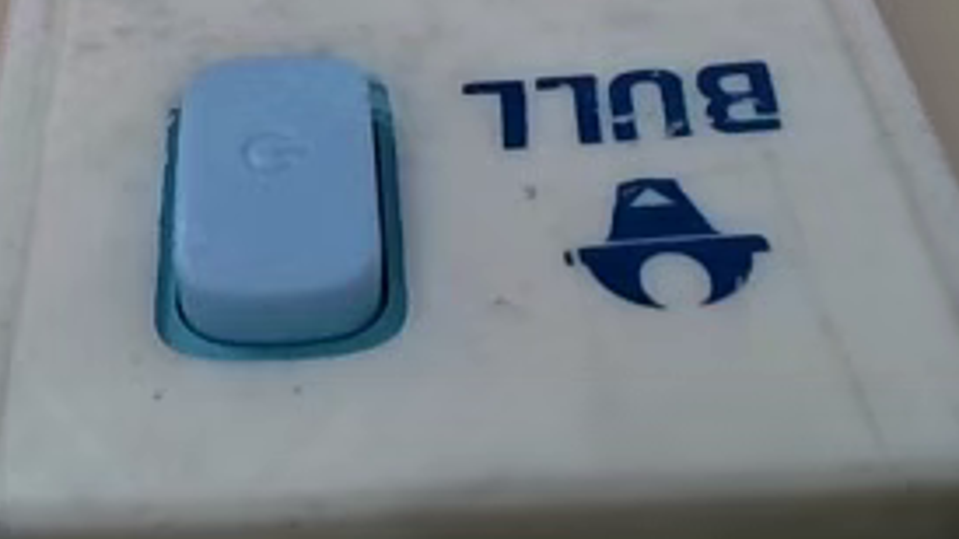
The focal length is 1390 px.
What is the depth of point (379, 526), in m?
0.062
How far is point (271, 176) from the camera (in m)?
0.071
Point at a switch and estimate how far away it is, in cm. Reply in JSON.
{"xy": [271, 229], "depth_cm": 6.9}
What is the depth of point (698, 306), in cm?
6.8
